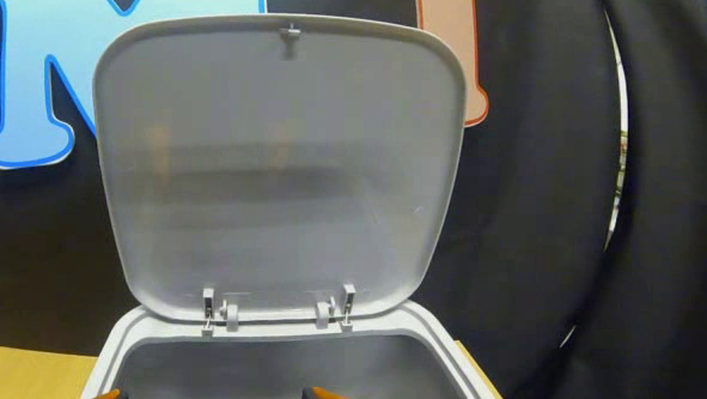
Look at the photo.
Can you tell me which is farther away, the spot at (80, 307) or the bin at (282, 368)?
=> The farther one is the spot at (80, 307).
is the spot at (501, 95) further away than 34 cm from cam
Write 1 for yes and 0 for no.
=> 1
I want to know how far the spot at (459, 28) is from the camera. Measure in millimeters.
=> Roughly 461 mm.
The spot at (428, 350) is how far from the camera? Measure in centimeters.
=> Around 22 cm.
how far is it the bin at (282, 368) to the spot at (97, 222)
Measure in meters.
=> About 0.30 m.
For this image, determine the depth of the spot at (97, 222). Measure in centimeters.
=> I'd estimate 37 cm.
